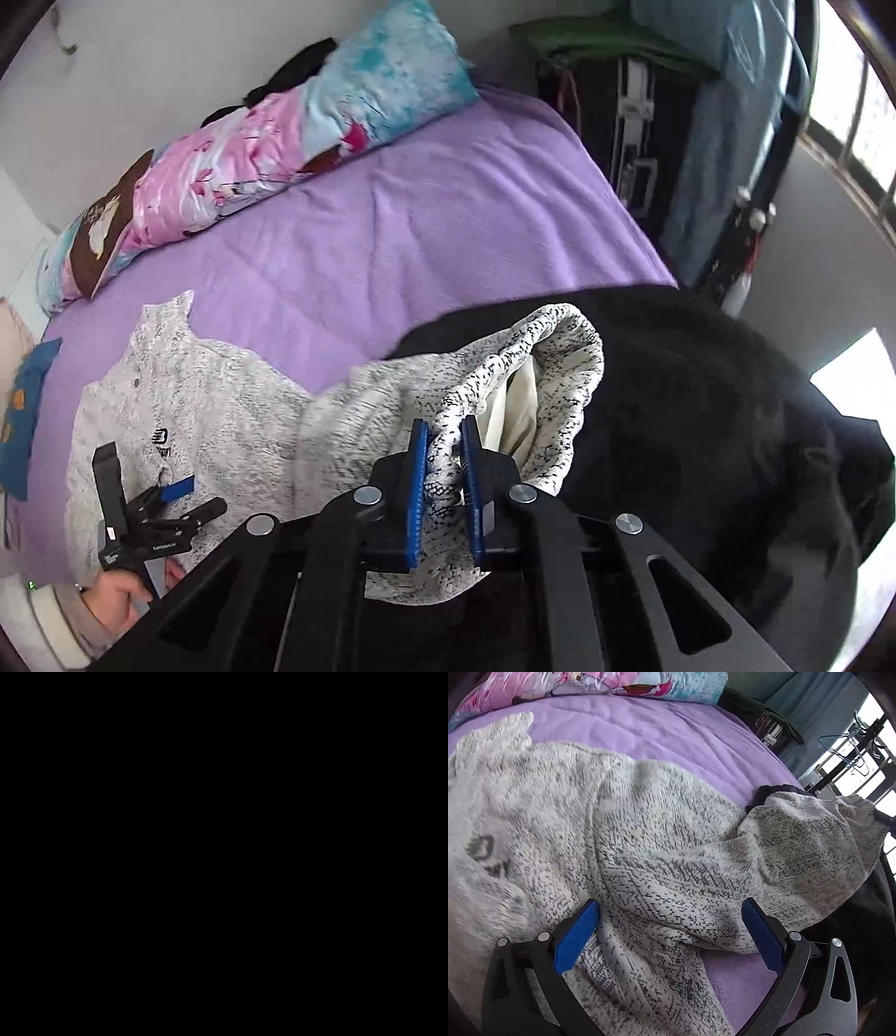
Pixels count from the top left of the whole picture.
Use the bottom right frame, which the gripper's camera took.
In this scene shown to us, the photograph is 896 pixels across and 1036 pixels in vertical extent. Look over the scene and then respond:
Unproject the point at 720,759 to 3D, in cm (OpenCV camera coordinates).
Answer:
(9.9, -18.6, 29.2)

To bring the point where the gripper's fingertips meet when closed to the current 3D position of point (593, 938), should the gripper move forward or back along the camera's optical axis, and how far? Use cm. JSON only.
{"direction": "back", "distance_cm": 3.8}

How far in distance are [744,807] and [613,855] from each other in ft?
0.698

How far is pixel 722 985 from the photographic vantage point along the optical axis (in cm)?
10.2

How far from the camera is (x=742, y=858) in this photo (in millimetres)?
141

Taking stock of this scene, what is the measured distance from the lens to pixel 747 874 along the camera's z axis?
0.133 metres

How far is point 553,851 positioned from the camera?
0.101 meters

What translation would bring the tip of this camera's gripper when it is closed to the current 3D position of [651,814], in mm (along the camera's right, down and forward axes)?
(-15, -67, 7)

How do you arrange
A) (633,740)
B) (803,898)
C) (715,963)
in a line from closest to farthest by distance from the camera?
(715,963)
(803,898)
(633,740)

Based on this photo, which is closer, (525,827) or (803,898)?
(525,827)

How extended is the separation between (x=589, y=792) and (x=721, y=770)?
229mm

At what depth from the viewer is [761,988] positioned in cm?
11.0

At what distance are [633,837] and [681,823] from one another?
52 mm

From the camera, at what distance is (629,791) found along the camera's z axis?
14.9cm

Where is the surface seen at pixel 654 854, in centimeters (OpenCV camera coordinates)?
(-1.0, -0.1, 11.9)

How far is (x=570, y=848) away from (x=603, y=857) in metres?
0.026

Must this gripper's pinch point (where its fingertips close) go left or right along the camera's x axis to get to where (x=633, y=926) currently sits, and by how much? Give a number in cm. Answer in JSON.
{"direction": "left", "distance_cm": 2.2}

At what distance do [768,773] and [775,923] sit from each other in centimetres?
37.4

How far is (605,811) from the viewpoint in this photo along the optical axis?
129 mm

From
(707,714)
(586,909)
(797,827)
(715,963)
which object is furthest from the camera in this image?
(707,714)

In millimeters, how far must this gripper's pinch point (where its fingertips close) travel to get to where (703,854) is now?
45

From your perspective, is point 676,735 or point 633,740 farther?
point 676,735

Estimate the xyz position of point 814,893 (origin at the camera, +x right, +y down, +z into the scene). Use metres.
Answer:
(0.159, 0.042, 0.138)

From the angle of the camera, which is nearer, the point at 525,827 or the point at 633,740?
the point at 525,827

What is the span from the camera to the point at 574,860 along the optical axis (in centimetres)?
10.4

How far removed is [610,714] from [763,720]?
0.611m

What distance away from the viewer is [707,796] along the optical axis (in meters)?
0.188
